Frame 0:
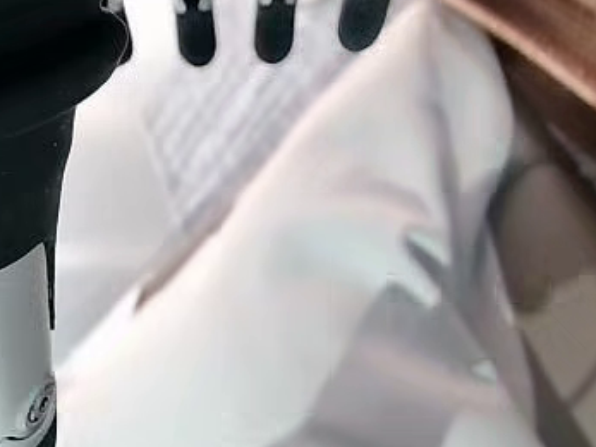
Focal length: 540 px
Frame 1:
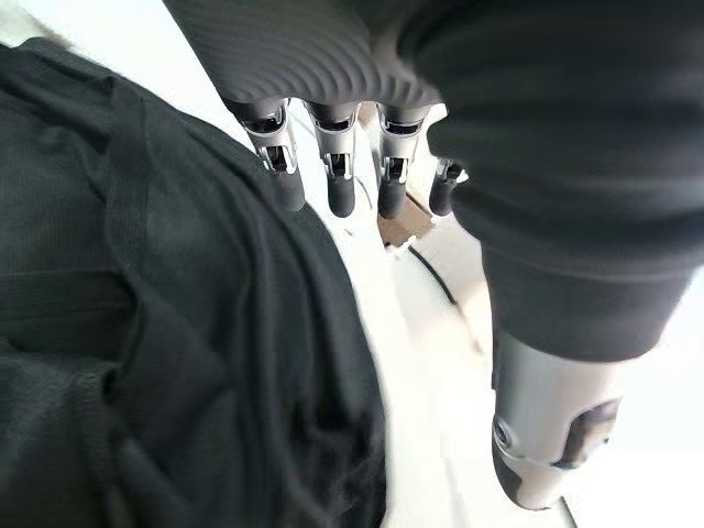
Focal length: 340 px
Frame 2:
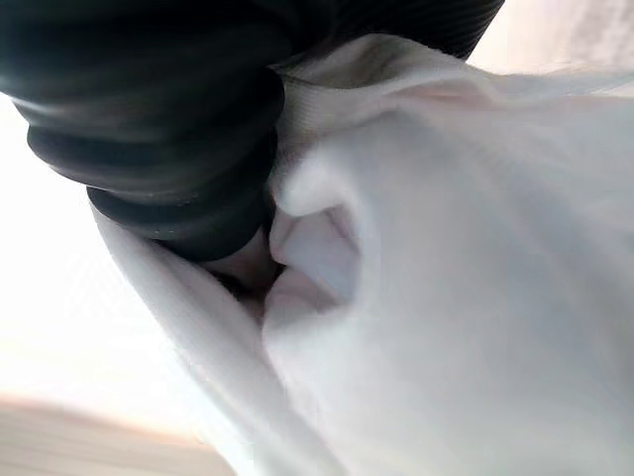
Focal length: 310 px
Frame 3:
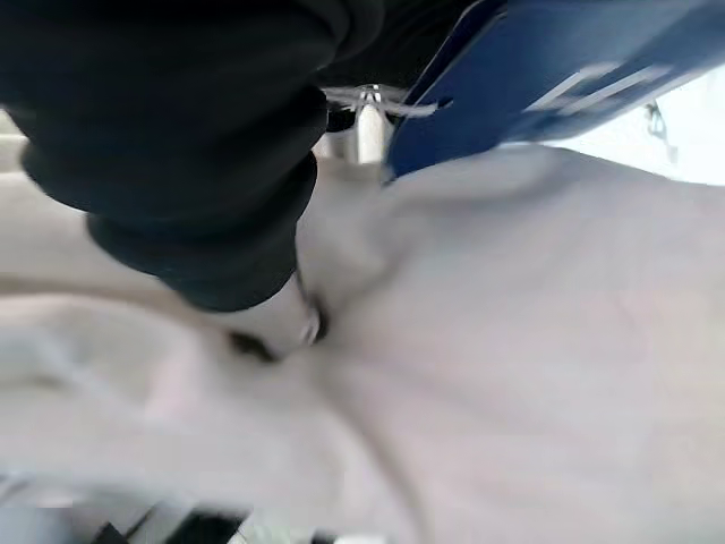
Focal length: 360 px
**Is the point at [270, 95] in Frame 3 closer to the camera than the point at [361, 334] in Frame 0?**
Yes.

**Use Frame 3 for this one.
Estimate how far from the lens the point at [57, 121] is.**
8.5 cm.

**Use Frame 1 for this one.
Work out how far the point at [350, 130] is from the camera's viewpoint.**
14.7 cm.

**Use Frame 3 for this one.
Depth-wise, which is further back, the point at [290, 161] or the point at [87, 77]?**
The point at [290, 161].

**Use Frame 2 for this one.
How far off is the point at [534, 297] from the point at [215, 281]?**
8.6 cm.

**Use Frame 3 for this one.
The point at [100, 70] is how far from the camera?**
7.5 cm.

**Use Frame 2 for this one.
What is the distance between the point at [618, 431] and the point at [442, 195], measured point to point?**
7.9 cm.

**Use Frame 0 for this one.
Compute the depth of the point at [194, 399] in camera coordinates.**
45.1 cm.

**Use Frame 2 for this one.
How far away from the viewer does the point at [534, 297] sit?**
8.6 cm.

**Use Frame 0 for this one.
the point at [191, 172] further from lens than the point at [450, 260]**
Yes.

